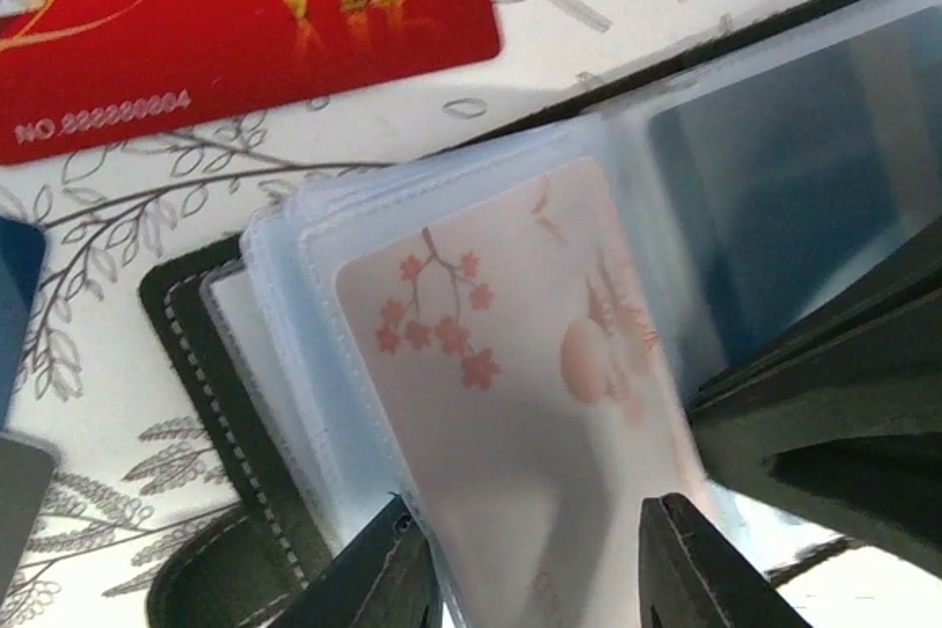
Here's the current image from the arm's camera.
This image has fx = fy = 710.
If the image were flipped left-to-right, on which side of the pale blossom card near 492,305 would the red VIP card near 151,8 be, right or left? right
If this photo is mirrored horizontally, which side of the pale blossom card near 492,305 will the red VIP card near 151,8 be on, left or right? right
